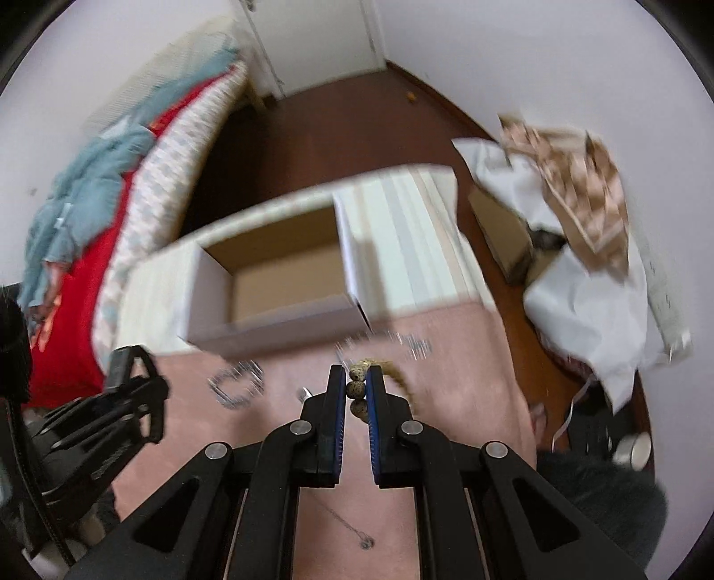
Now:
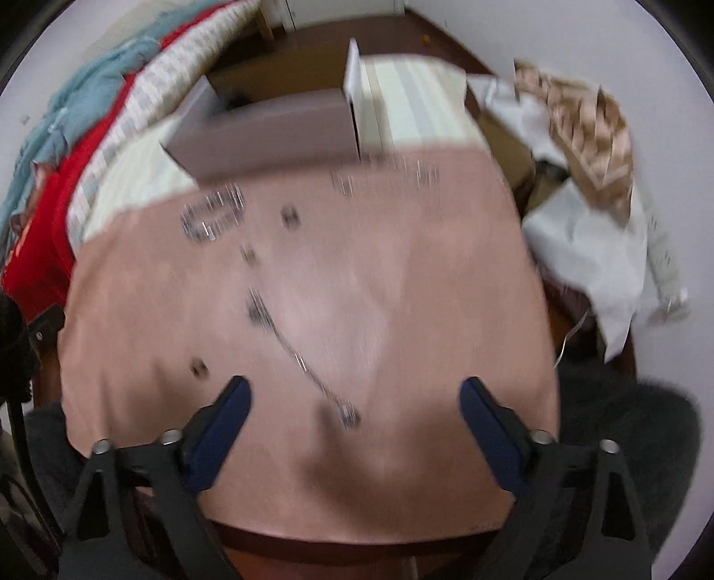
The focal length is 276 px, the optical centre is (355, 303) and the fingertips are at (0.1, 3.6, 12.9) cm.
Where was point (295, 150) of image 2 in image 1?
[301, 332]
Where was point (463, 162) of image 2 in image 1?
[456, 320]
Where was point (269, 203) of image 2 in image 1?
[285, 378]
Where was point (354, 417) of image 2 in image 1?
[369, 541]
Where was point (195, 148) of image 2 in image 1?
[211, 342]
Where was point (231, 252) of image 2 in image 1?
[260, 420]
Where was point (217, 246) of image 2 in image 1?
[247, 413]
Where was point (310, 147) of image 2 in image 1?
[315, 330]
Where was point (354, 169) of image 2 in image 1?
[356, 341]
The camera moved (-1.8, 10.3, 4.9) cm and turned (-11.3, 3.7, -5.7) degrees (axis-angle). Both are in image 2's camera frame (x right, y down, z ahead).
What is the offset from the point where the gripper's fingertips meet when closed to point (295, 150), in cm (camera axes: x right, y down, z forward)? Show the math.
Match in image 1: (301, 332)
Lens distortion: too large to triangulate
Estimated depth ~ 20.9 cm
Right of the camera ~ -5.2 cm
Down from the camera ~ -13.3 cm
Offset = (right, down, depth) - fingertips = (-5.2, -13.3, 20.9) - (0.1, 3.6, 12.9) = (-5.3, -16.9, 8.0) cm
If I closed now, would that point be between the fingertips? no
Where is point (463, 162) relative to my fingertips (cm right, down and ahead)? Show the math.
Match in image 1: (456, 320)
Lens distortion: too large to triangulate
Estimated depth ~ 21.2 cm
Right of the camera ~ 9.8 cm
Down from the camera ~ -12.7 cm
Offset = (right, down, depth) - fingertips = (9.8, -12.7, 21.2) - (0.1, 3.6, 12.9) = (9.7, -16.3, 8.3) cm
If I closed now, would that point be between the fingertips? no
